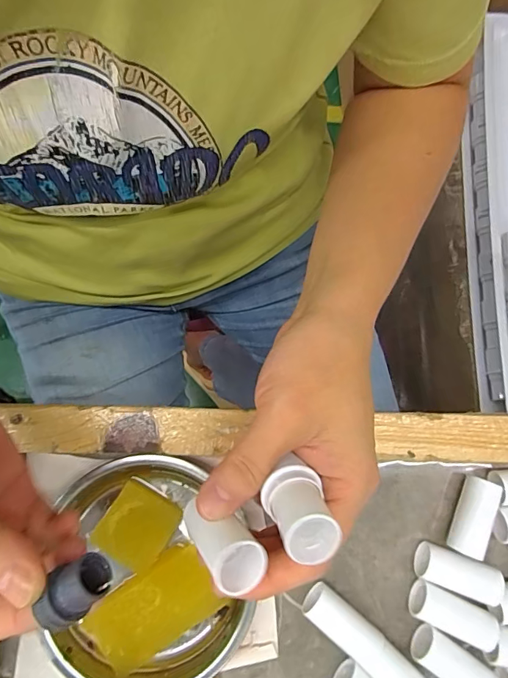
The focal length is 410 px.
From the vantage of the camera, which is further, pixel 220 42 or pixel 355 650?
pixel 355 650

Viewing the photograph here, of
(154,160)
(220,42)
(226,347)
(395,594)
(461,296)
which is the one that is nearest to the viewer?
(220,42)

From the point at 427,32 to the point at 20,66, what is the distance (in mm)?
215

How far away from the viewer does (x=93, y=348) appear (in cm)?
38.1

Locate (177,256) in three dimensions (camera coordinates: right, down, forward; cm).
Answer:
(-6.1, -6.7, 33.3)

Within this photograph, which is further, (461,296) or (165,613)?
(461,296)

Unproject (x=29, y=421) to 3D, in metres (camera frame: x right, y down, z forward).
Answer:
(-0.140, 0.051, 0.256)

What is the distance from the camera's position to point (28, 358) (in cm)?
39.3

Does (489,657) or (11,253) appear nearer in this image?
(489,657)

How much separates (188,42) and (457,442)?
25.5 cm

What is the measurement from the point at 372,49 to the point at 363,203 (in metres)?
0.099

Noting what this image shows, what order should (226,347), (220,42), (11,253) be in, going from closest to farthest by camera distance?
(220,42) → (11,253) → (226,347)

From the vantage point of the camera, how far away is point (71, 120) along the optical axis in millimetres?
206

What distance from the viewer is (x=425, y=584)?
245mm

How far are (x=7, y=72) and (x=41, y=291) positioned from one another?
21.1 cm

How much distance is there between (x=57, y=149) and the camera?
21.6 centimetres

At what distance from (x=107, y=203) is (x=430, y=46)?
0.707 ft

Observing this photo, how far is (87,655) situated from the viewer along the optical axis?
0.243m

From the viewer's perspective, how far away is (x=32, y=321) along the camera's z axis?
0.390 metres

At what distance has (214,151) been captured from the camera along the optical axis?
23.2 centimetres

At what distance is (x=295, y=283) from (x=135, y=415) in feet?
0.745

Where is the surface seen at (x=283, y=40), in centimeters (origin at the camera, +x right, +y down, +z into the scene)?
(1.4, -14.0, 19.3)

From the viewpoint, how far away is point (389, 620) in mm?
255
